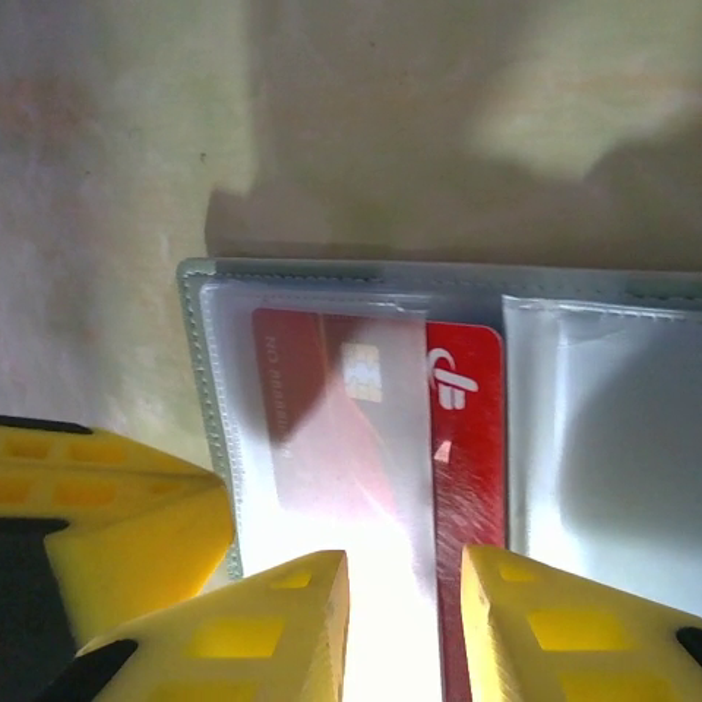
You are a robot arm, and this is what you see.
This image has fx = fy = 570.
<question>If something struck the red credit card at column 467, row 354 on its right as seen in the photo, would the red credit card at column 467, row 354 move toward the edge or the middle of the frame?
1: the middle 2: the edge</question>
<answer>1: the middle</answer>
<question>Taking x to grow rightward, would the offset dx = x_centre - x_object for the red credit card at column 467, row 354 be negative or positive?
1: positive 2: negative</question>
<answer>2: negative</answer>
